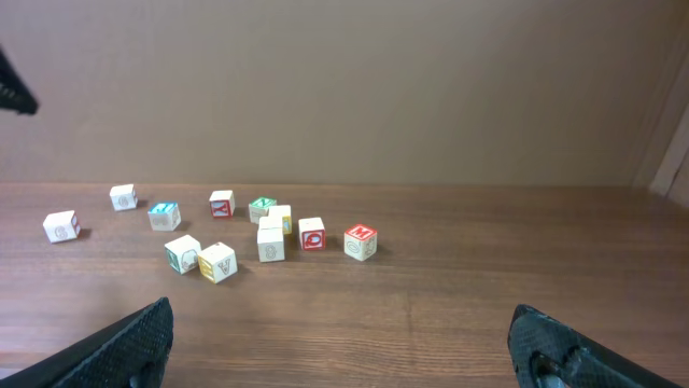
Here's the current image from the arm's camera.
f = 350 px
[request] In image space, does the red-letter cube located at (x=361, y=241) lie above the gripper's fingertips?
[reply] Yes.
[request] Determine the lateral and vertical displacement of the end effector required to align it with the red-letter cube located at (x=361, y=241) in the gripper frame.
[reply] 2.2 cm to the right, 15.4 cm down.
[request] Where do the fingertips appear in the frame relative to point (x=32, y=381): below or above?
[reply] Above.
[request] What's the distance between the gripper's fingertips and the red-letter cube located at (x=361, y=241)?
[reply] Around 32.2 cm.
